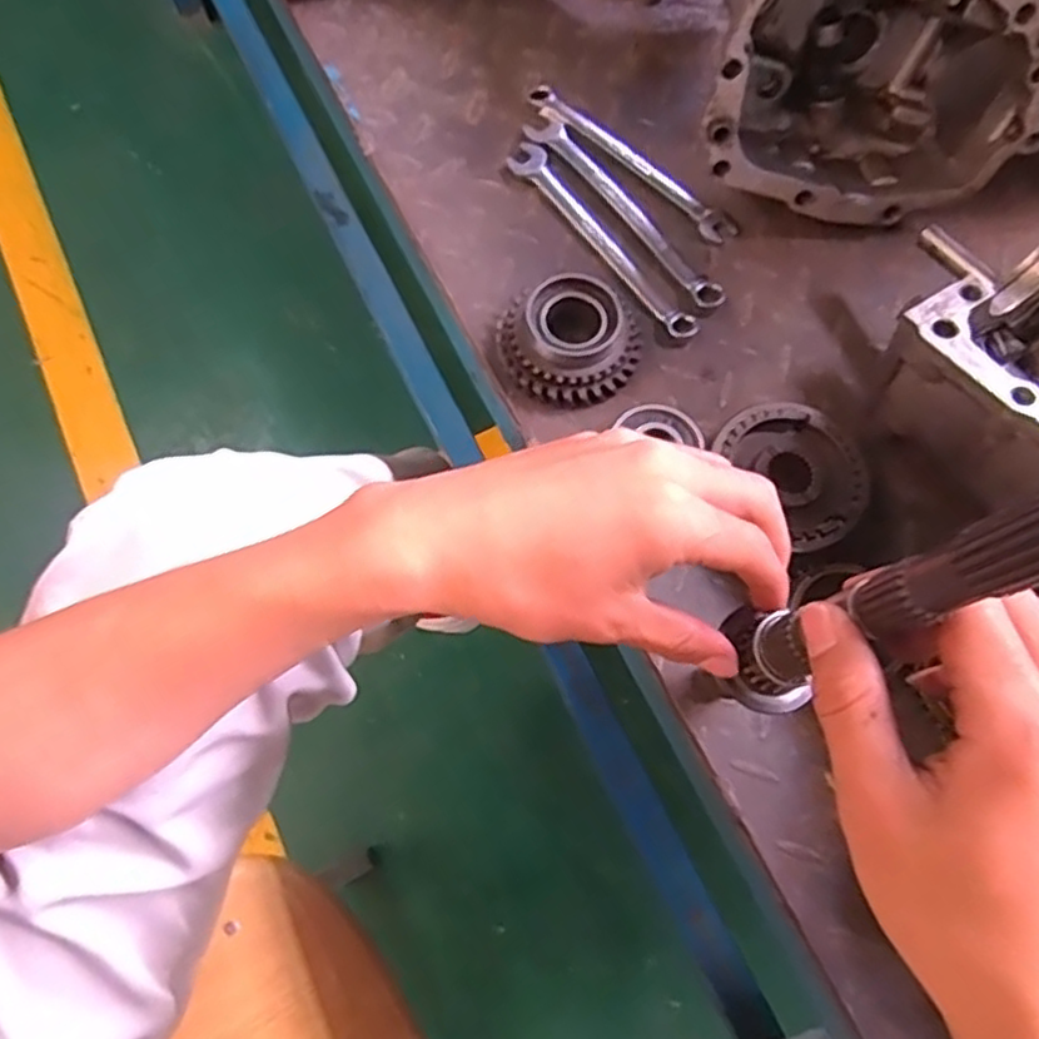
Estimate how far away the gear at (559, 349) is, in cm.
43.2
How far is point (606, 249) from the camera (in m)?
0.463
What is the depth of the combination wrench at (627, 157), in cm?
48.1
